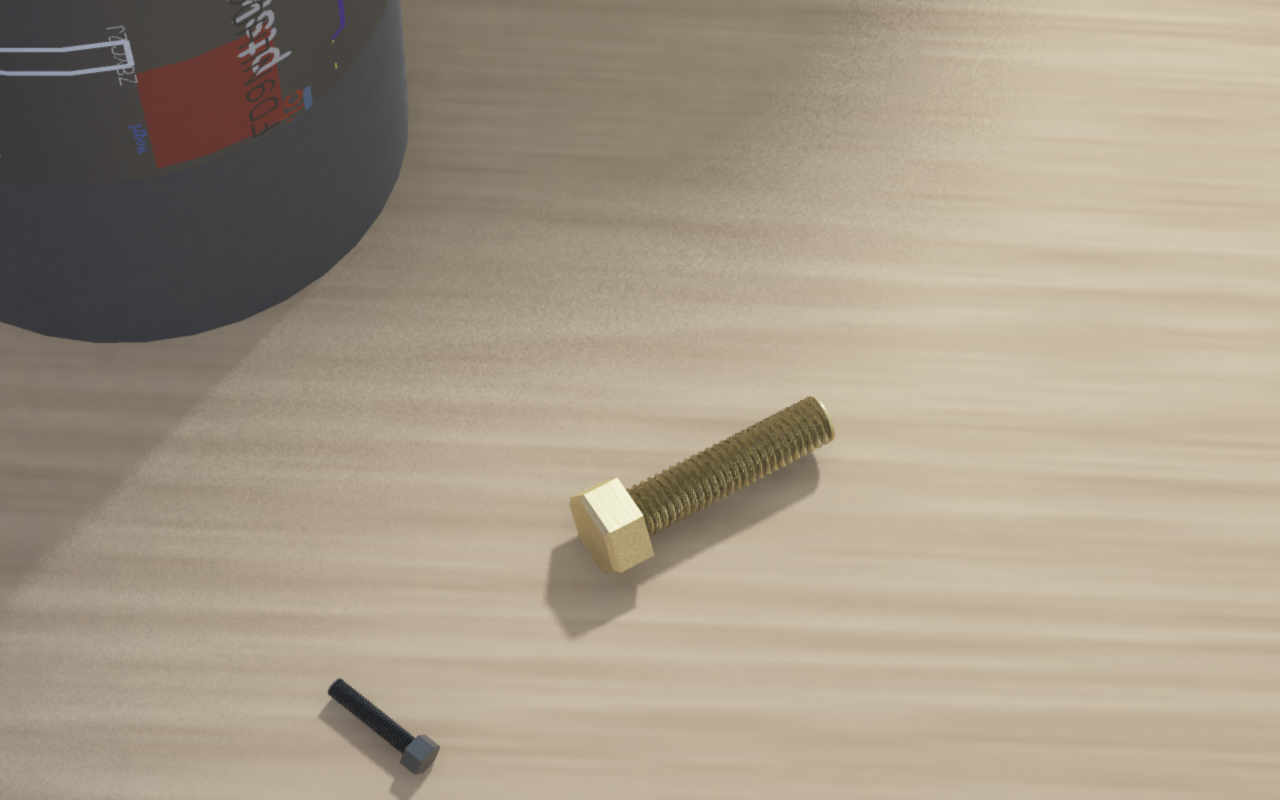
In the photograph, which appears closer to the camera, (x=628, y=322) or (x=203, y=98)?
(x=203, y=98)

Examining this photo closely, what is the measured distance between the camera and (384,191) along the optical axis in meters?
0.343

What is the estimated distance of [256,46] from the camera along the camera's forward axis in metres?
0.286

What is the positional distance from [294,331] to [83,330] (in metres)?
0.032

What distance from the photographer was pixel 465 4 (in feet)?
1.212

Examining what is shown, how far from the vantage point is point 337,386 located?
0.326 metres

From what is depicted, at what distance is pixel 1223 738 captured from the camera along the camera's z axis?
0.301m

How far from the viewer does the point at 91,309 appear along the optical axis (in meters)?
0.321

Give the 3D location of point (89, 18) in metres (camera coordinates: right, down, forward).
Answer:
(-0.070, -0.048, 0.268)

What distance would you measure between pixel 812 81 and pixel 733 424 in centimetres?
7.1

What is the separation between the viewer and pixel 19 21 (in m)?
0.267

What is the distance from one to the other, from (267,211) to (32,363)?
0.046 metres

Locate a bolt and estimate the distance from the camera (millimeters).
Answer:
[387, 728], 293 millimeters

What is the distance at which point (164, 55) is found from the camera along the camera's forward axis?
0.277 m

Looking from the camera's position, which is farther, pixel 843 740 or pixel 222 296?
pixel 222 296

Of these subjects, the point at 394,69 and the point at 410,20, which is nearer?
the point at 394,69

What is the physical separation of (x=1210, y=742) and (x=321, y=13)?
162 mm

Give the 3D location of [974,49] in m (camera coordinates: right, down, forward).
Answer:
(0.059, -0.061, 0.369)
